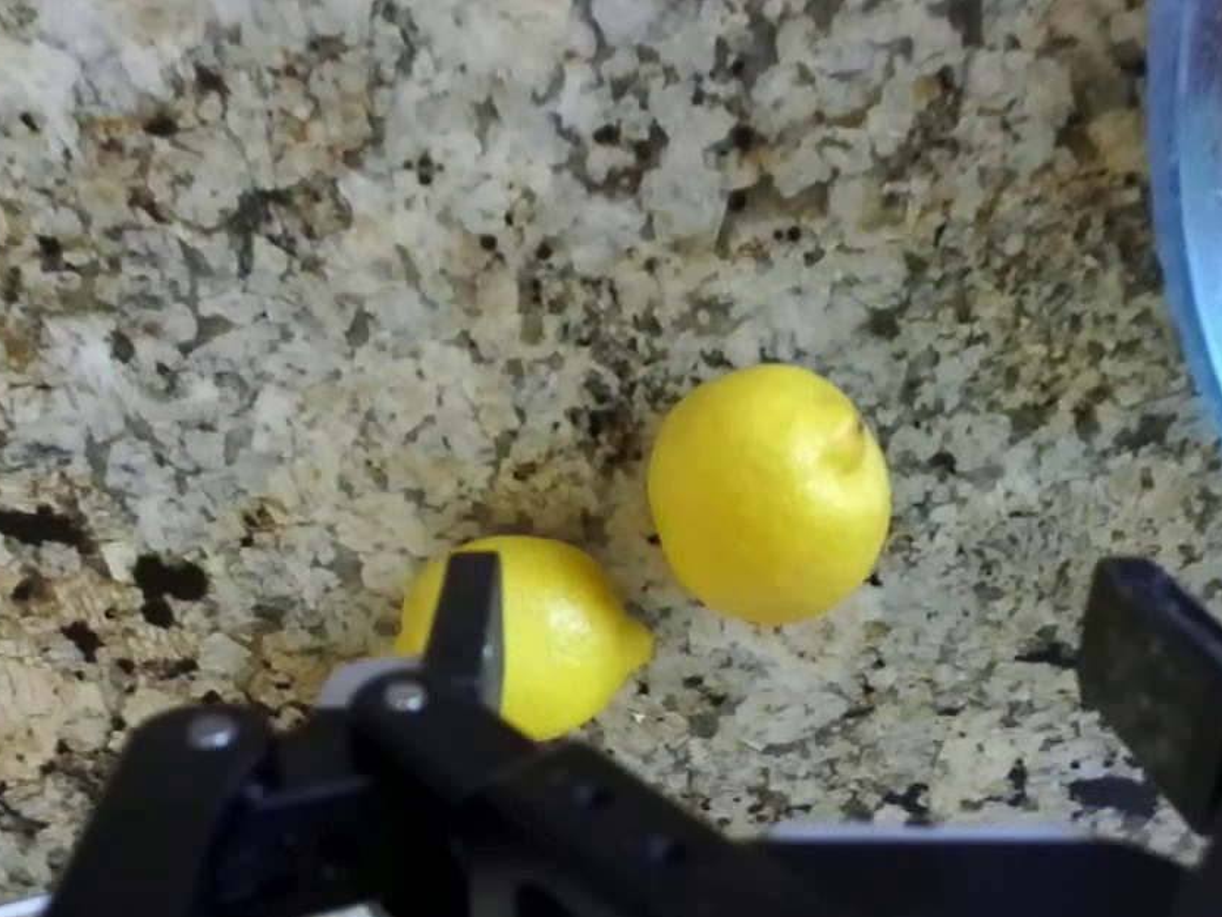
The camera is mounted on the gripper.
If the photo were cut vertically halfway between the lemon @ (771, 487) and the speckled granite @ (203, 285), would the speckled granite be on the right or left piece? Return JSON. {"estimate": "left"}
Which side of the speckled granite do I nudge, right or left, so it ends up closer to the middle of the image? Return JSON. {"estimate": "left"}
Cropping away the lower part of the picture bit by bit, which of the speckled granite or the lemon is the last to remain? Return JSON. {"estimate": "the speckled granite"}
Calling sorted(objects, key=lambda o: o.y) on pixel coordinates with y pointing down, which is first, the speckled granite or the lemon? Return JSON. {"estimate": "the speckled granite"}
